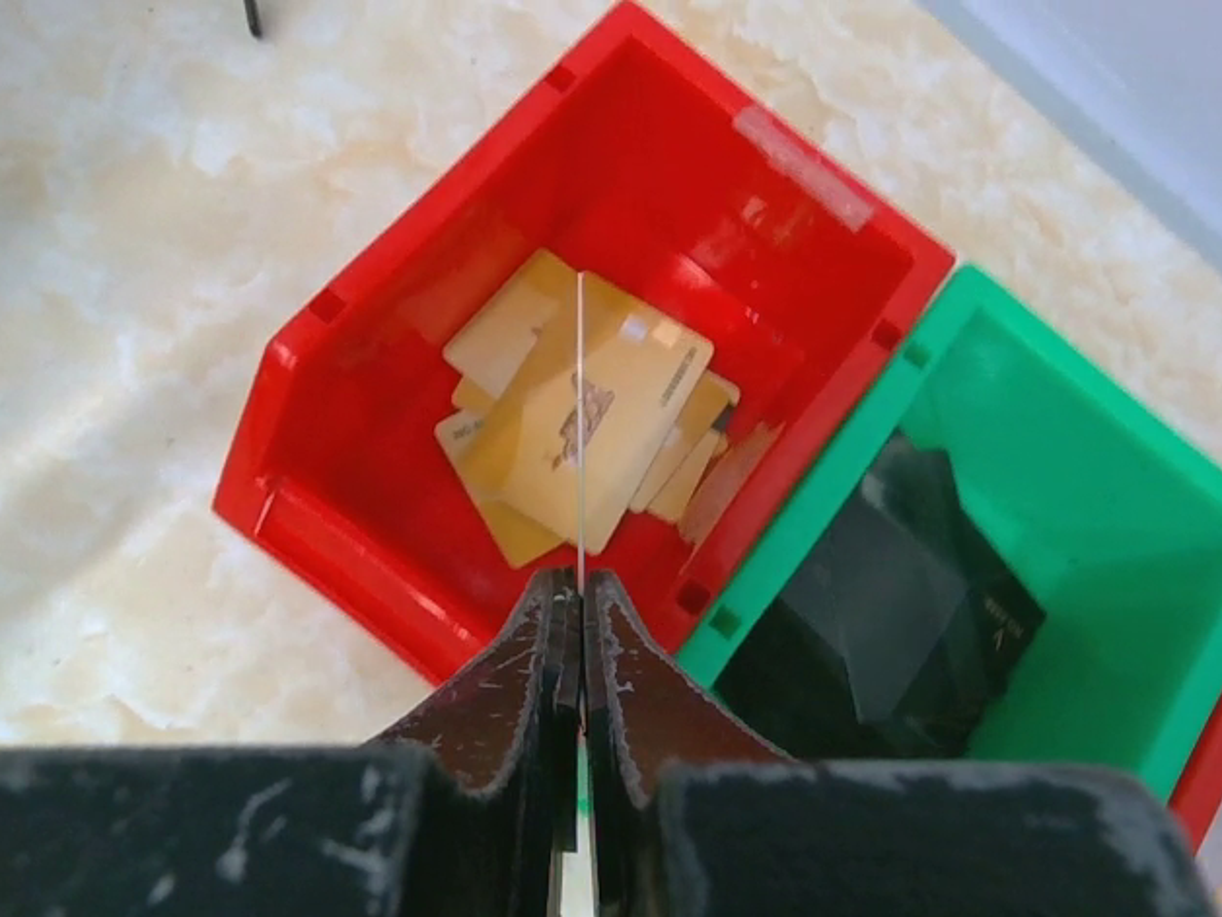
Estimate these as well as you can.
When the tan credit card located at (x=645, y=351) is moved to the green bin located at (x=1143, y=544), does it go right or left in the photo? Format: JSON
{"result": "right"}
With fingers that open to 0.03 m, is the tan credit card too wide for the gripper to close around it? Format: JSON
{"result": true}
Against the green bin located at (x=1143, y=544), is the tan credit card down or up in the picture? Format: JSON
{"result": "up"}
